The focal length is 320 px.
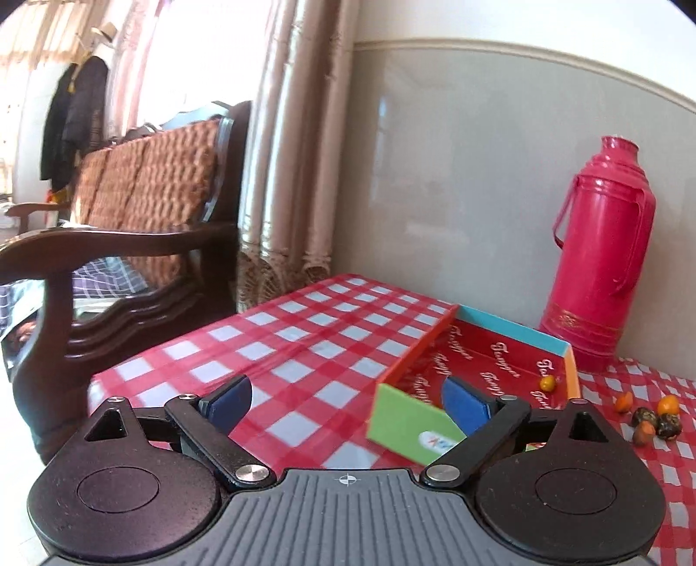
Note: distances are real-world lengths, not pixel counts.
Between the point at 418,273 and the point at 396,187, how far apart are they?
185mm

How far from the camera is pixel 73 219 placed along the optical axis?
1282 millimetres

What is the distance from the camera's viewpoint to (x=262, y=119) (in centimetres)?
58.5

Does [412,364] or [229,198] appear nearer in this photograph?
[412,364]

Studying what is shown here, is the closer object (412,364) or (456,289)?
(412,364)

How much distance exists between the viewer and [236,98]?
918mm

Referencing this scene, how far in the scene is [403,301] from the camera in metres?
0.57

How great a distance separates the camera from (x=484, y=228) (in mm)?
570

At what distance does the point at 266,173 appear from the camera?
61.3 cm

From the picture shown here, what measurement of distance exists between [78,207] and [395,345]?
1811 mm

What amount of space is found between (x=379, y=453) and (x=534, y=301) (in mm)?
468

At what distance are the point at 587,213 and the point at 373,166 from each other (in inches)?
17.49

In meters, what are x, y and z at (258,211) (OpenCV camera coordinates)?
(-0.181, -0.184, 0.636)

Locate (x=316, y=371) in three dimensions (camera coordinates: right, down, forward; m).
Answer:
(-0.032, 0.074, 0.336)

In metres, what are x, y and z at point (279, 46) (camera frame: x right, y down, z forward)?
(-0.143, -0.544, 0.526)

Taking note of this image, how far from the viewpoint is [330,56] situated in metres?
0.54

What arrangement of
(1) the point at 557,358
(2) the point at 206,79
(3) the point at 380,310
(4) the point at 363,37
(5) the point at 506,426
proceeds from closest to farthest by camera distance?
1. (5) the point at 506,426
2. (1) the point at 557,358
3. (3) the point at 380,310
4. (4) the point at 363,37
5. (2) the point at 206,79

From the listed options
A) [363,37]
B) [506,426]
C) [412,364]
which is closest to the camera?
[506,426]

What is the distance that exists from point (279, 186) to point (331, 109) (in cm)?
19.5

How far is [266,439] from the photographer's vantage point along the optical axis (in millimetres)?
235

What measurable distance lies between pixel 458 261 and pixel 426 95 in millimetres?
353

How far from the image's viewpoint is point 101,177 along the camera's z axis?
1124mm

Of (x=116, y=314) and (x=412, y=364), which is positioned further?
(x=116, y=314)
